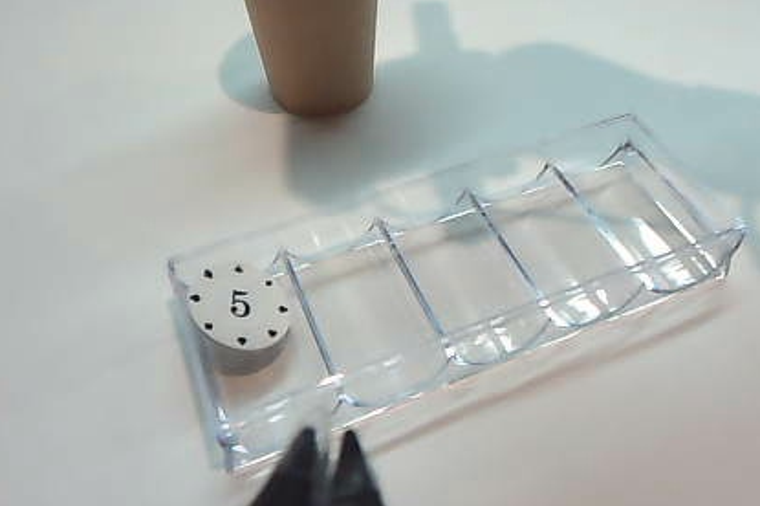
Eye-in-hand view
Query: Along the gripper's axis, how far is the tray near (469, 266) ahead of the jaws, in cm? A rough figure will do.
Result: 20 centimetres
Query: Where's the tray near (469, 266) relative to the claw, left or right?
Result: Right
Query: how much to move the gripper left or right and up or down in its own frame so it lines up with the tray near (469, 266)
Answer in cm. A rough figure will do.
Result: 3 centimetres right, then 13 centimetres down
